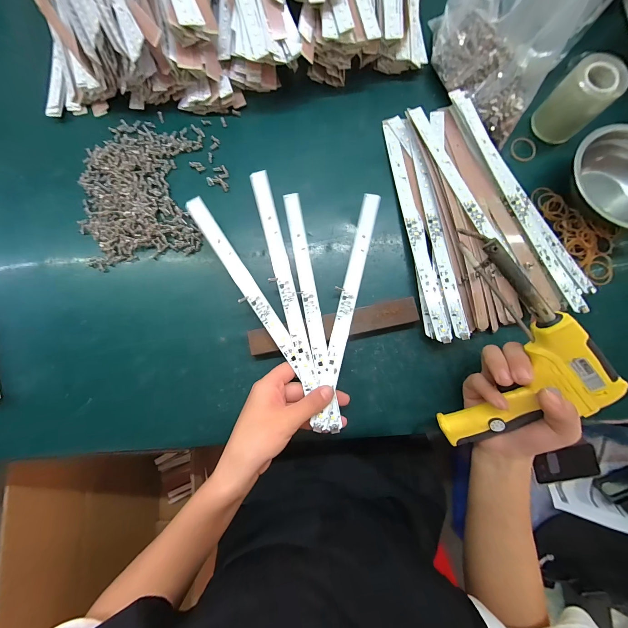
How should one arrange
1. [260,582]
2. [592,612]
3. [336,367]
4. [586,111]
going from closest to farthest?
1. [260,582]
2. [336,367]
3. [586,111]
4. [592,612]

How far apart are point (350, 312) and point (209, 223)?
0.635 feet

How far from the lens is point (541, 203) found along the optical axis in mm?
350

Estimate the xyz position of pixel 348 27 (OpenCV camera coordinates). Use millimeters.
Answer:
(39, -322, 305)

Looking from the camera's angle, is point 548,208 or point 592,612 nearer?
point 548,208

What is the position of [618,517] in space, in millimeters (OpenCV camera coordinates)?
(671, 448, 599)

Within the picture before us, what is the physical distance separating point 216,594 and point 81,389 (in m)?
0.269

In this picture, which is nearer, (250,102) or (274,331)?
(274,331)

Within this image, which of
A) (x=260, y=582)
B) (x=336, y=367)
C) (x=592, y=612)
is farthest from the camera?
(x=592, y=612)

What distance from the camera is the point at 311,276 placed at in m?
0.326

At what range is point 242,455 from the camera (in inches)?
9.16

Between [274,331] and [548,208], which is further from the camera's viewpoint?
[548,208]

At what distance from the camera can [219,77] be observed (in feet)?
1.108

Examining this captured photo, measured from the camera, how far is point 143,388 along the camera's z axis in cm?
32.3

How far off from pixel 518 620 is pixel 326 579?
0.228 m

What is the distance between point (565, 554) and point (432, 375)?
2.144ft

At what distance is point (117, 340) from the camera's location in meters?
0.336

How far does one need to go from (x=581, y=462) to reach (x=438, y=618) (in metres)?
0.686

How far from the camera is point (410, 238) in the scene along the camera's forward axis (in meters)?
0.331

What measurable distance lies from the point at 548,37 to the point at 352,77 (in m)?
0.220

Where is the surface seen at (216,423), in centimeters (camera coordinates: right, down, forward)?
(-11.5, 13.0, 32.2)

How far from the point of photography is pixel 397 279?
335 mm

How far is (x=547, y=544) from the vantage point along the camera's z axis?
1.951ft
